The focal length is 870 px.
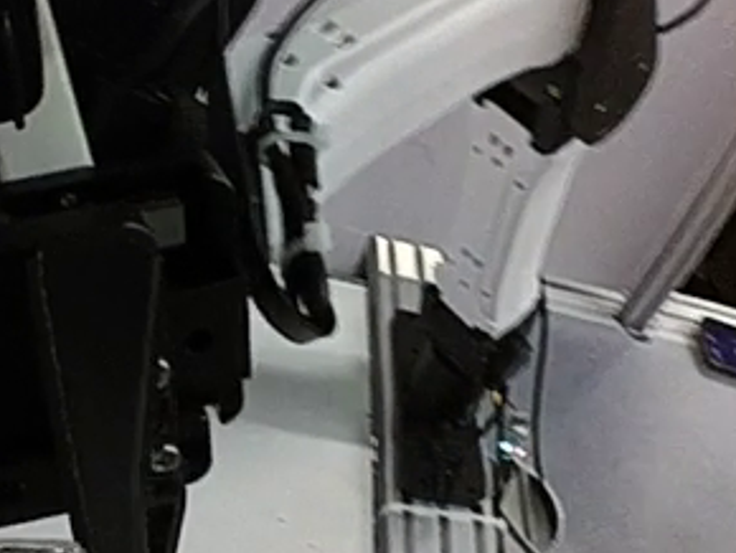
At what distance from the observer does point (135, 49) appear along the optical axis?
0.209 m

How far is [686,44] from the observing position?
2.333 ft

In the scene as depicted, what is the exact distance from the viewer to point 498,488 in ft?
2.252

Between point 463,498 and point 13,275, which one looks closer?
point 13,275

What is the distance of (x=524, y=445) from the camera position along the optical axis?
2.381ft

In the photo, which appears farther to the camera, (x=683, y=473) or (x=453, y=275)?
(x=683, y=473)

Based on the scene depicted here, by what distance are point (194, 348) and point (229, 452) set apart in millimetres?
481

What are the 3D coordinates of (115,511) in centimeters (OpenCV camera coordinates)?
(-3.4, 3.3, 11.4)

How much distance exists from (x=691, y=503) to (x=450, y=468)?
10.08 inches

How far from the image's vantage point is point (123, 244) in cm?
13.9

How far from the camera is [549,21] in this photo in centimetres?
40.1

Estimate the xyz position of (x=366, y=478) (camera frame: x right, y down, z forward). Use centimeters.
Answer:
(0.2, 15.8, 66.9)

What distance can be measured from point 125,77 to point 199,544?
437 mm

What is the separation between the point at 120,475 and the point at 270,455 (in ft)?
1.791

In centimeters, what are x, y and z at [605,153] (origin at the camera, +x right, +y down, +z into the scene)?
(22.4, -11.2, 78.9)

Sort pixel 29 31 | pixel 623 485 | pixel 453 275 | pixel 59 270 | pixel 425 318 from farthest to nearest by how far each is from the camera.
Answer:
1. pixel 623 485
2. pixel 425 318
3. pixel 453 275
4. pixel 59 270
5. pixel 29 31

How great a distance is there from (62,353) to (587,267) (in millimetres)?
802

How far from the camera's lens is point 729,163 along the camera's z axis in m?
0.780

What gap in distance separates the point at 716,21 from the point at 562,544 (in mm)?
455

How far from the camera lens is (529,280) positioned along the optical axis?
0.564m

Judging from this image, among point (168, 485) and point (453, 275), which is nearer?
point (168, 485)

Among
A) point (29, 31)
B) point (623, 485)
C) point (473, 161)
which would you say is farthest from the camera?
point (623, 485)

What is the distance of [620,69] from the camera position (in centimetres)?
42.7
